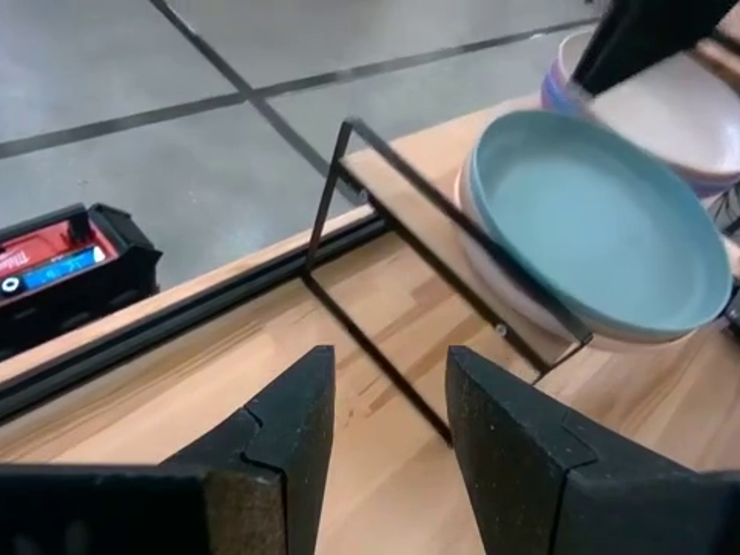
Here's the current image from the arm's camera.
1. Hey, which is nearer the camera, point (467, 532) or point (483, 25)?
It looks like point (467, 532) is nearer.
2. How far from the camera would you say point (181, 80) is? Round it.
Looks like 2.1 m.
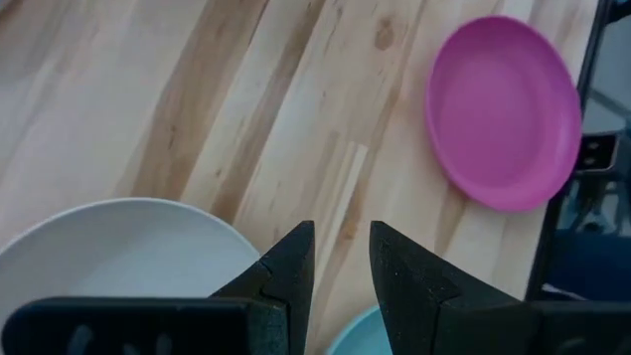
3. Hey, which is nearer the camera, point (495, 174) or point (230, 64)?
It looks like point (230, 64) is nearer.
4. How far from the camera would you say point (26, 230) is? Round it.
Looks like 0.2 m.
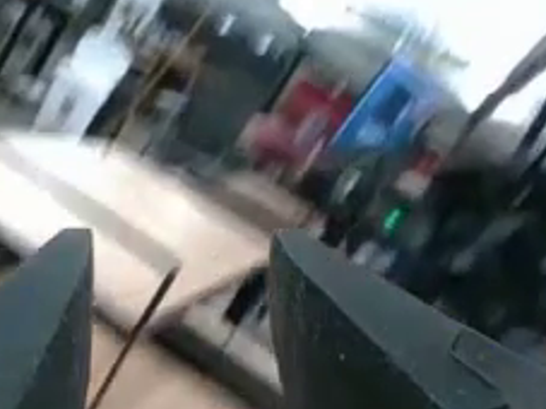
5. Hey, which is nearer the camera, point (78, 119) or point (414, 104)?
It looks like point (414, 104) is nearer.
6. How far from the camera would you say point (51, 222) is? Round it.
Looks like 0.4 m.
